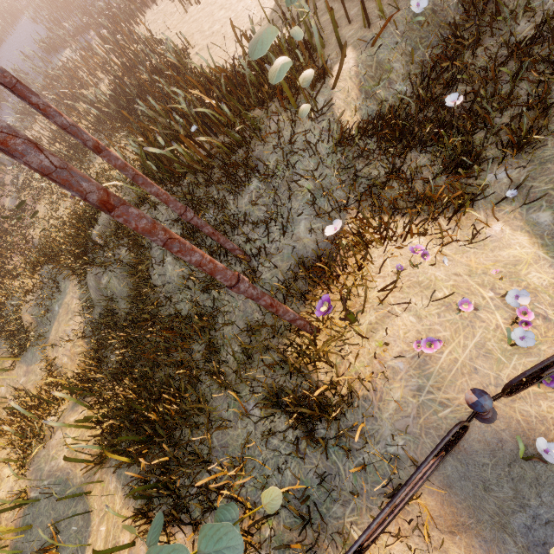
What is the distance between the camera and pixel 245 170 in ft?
17.7

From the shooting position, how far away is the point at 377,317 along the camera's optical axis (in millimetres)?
3350

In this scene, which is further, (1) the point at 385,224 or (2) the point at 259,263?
(2) the point at 259,263

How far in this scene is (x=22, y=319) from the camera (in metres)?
10.0

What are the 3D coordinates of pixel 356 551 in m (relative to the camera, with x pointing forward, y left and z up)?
(2.19, -0.63, -2.17)

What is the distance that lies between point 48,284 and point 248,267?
9.02 metres

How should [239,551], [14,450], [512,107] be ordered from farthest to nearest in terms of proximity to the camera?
[14,450]
[512,107]
[239,551]

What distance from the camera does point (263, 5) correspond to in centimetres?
967

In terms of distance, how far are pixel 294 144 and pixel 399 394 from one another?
434 cm

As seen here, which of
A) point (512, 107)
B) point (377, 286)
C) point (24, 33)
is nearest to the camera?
point (377, 286)

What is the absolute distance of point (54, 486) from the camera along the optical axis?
609cm

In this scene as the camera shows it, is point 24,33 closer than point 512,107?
No

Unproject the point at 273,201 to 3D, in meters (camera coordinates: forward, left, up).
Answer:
(5.39, 0.06, 1.47)

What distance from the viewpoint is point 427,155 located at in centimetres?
453

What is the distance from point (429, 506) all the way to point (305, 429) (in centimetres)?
147

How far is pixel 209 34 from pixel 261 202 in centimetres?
1021

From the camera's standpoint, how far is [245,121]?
570 centimetres

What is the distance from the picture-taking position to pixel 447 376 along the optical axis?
2.90 m

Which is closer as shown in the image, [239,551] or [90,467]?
[239,551]

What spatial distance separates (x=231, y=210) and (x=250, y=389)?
354 cm

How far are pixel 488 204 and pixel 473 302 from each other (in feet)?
5.13

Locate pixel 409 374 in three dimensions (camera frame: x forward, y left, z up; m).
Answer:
(3.10, -1.48, -1.09)

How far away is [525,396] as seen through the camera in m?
2.60
